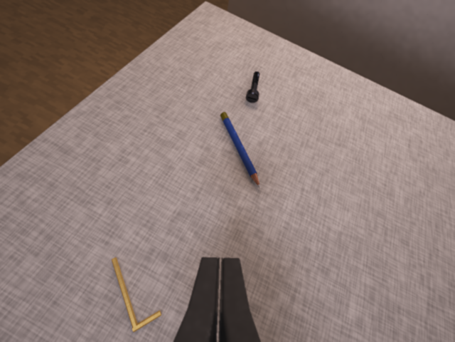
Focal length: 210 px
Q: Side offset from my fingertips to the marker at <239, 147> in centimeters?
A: Right 2.3cm.
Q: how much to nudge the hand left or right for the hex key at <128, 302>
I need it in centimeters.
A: Left 9.6cm.
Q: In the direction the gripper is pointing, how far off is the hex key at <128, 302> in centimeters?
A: 8.6cm.
